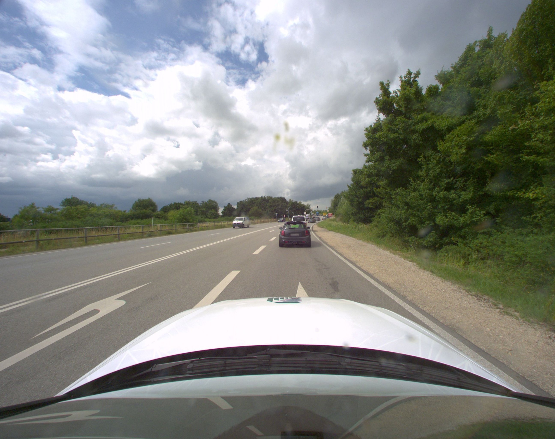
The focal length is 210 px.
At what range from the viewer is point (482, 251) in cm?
649

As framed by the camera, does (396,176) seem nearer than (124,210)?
Yes

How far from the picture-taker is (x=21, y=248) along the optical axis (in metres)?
12.1

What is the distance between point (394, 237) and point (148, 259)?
13.7 m

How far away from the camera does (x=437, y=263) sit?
7093 millimetres

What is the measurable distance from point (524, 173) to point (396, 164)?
4.81 metres

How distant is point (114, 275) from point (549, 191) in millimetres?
11922

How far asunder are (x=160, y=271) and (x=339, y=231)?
22.5m

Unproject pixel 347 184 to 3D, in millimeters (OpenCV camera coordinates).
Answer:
(9483, -4774, 29956)

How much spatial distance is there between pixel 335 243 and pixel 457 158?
301 inches

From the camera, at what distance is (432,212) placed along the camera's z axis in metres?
9.10

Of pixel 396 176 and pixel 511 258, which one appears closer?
pixel 511 258

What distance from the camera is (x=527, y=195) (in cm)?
577

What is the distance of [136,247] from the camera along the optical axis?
40.3 feet

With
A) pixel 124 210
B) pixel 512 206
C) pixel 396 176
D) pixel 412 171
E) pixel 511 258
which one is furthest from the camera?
pixel 124 210

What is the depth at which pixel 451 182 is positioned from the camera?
952 cm

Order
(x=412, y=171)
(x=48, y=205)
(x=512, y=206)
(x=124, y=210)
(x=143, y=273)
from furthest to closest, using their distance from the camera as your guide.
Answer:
(x=124, y=210) → (x=48, y=205) → (x=412, y=171) → (x=512, y=206) → (x=143, y=273)

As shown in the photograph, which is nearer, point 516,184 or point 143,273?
point 143,273

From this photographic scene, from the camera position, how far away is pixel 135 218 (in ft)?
164

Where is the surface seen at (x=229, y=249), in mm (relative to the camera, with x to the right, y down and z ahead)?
(-2651, 1581, 10594)

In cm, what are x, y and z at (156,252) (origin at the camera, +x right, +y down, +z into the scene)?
(-608, 166, 1012)

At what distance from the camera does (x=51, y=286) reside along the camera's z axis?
16.6 ft

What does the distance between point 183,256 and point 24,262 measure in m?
5.91
